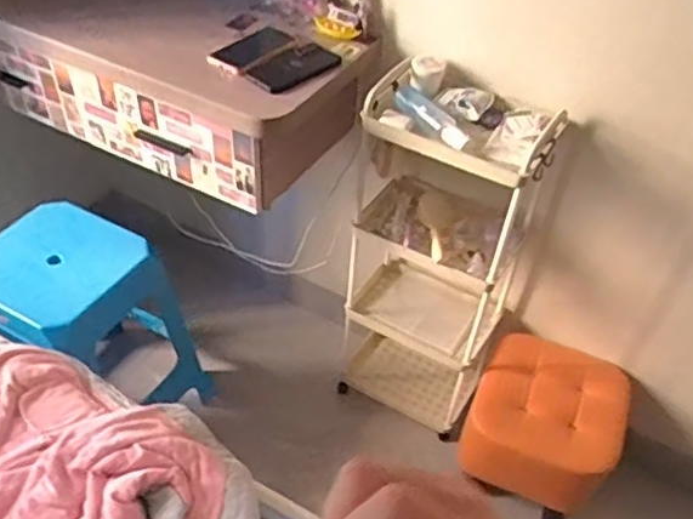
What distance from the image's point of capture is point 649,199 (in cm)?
120.9

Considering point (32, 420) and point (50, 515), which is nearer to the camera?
point (50, 515)

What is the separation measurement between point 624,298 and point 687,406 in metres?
0.264

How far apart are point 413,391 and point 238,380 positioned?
419mm

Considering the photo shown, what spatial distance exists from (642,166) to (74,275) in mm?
1012

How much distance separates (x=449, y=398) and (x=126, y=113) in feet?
2.998

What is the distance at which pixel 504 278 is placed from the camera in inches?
56.08

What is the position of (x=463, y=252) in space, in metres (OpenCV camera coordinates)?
(0.213, -0.006, 1.293)

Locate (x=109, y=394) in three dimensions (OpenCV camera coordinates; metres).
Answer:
(-0.365, 0.211, 1.038)

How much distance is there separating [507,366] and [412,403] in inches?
12.00

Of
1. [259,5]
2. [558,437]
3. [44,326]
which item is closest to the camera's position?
[44,326]

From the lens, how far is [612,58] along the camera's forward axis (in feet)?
4.009

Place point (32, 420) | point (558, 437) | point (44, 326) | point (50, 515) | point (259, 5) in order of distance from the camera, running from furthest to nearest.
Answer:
point (259, 5), point (558, 437), point (44, 326), point (32, 420), point (50, 515)

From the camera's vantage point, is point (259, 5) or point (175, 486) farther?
point (259, 5)

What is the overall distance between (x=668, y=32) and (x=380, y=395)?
2.957 feet

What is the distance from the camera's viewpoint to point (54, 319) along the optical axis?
3.822ft

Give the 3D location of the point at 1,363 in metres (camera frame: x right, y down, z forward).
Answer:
(-0.507, 0.155, 0.994)

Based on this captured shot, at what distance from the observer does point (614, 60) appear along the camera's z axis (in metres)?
1.218

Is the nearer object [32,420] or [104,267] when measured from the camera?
[32,420]

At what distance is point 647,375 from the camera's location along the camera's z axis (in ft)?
4.509

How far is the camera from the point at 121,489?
825mm

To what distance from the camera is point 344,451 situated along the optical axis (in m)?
1.622

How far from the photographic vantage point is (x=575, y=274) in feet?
4.467
